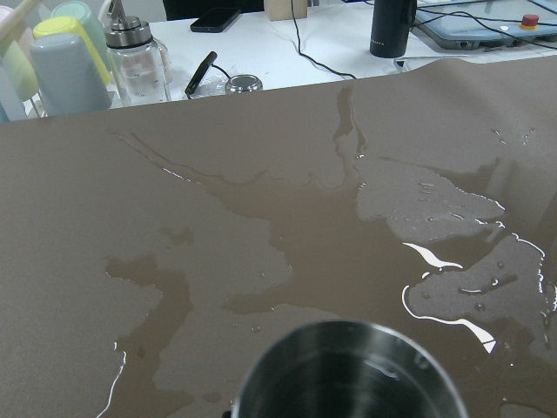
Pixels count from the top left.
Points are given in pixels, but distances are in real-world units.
From the spot at pixel x=189, y=305 to the spot at pixel x=105, y=108 it is 349 millimetres.
Between the spot at pixel x=278, y=102 and the spot at pixel x=457, y=131, the distance is 182 millimetres.
The segment joining the spot at pixel x=526, y=189 and the spot at pixel x=506, y=261 has a length of 85 millimetres.
Depth comparison of the spot at pixel x=409, y=173 and the spot at pixel x=506, y=261: the farther is the spot at pixel x=409, y=173.
The distance from the camera to the spot at pixel x=457, y=131 comes out to 379 millimetres.
From the viewpoint of this photo, the spot at pixel x=526, y=189 is 312 millimetres away.
